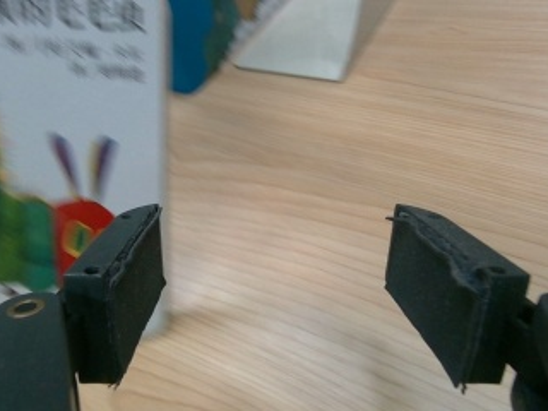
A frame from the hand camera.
How much farther into the scene does pixel (247, 19) lie than pixel (535, 77)? Tell me briefly. 2.7 inches, approximately.
What's the distance to pixel (490, 163) from the camera position? Tell me briefly. About 7.2 inches from the camera.
10 inches — is the book cover @ (11, 129) closer than that to the camera? yes
what is distance of pixel (134, 218) to the camera
Tell me briefly. Maybe 3.4 inches.
How far apart, point to point, are the book cover @ (11, 129) and pixel (247, 19)? Tell me briefly. Estimated: 8.4 inches.
From pixel (524, 305), how far is pixel (470, 166)? Answer in a sentence. It comes to 5.0 inches.
Tell me the distance from the viewpoint to pixel (524, 305). Tell me briefly. Around 2.8 inches.
What's the as-the-crow-flies distance from pixel (535, 77) to pixel (134, 218)? Tell me briefly. Around 9.0 inches, point to point.
